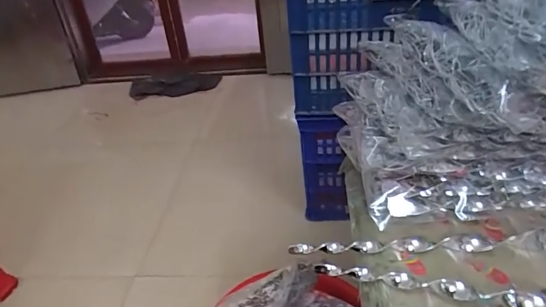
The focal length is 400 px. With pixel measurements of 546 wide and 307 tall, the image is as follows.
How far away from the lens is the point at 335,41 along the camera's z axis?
1143 mm

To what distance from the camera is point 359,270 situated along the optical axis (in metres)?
0.422

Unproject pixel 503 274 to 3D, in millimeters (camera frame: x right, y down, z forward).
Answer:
(236, 123, 417)

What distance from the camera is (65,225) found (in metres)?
2.253

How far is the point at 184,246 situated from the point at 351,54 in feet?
4.940

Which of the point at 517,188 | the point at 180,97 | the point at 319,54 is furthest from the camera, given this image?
the point at 180,97

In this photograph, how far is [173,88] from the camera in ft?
8.532

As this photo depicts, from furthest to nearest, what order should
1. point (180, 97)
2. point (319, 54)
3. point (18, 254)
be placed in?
point (180, 97) > point (18, 254) > point (319, 54)

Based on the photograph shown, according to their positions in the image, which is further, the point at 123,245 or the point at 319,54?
the point at 123,245

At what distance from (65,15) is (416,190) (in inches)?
102.39

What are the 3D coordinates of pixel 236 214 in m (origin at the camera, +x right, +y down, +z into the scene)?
(-0.202, 0.338, 2.262)

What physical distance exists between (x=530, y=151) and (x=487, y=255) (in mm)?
147

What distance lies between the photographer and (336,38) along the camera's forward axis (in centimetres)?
113.5

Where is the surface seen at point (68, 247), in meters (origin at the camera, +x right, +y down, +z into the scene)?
(-1.117, 0.511, 2.215)

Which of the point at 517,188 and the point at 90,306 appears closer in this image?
the point at 517,188

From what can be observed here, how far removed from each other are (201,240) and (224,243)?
0.136 m

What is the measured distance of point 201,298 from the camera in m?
1.363

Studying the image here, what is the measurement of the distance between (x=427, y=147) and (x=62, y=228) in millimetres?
2271

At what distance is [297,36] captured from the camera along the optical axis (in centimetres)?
118.2

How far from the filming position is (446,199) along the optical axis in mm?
478

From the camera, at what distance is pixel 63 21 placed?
97.05 inches

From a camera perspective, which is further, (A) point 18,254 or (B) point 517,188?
(A) point 18,254

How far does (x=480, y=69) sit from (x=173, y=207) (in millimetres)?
2040
